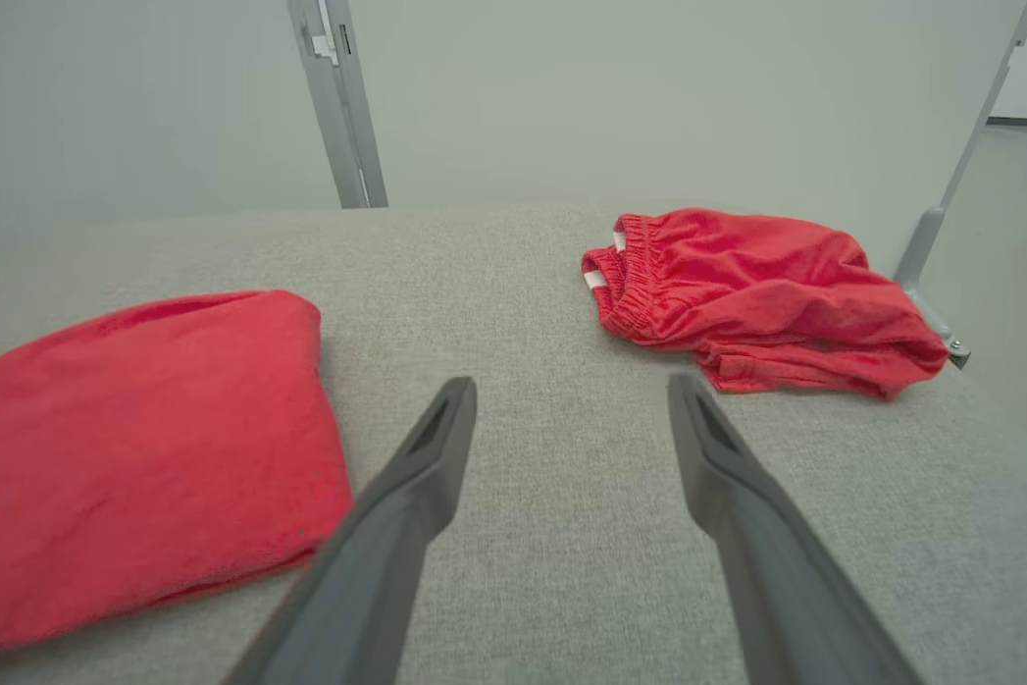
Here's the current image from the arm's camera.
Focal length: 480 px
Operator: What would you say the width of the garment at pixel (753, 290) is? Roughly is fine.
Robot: 185 mm
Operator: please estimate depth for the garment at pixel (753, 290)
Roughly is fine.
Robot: 252 mm
